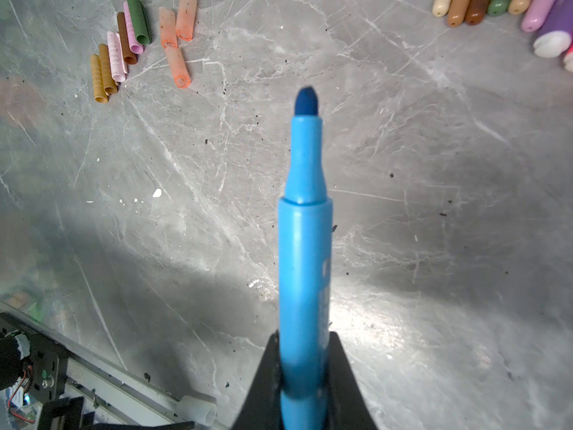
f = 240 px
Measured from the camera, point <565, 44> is 11.7 cm away.
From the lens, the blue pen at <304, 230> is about 5.7 cm away.
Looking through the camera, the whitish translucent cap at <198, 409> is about 24.1 cm away.
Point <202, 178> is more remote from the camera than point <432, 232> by 8.9 cm.
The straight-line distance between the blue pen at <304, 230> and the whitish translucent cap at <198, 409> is 26.5 cm.
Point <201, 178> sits 24.5 cm from the camera.
